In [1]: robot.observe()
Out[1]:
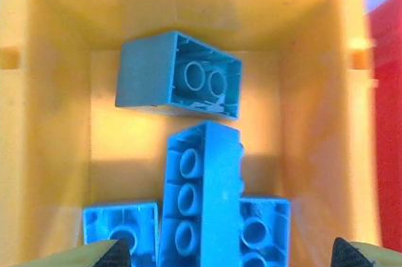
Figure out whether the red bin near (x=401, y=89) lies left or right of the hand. right
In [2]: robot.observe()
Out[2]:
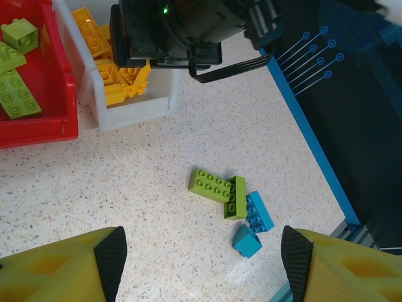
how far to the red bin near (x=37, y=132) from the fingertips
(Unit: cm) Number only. 24.3
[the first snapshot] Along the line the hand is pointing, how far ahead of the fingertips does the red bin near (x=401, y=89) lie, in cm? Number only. 5.4
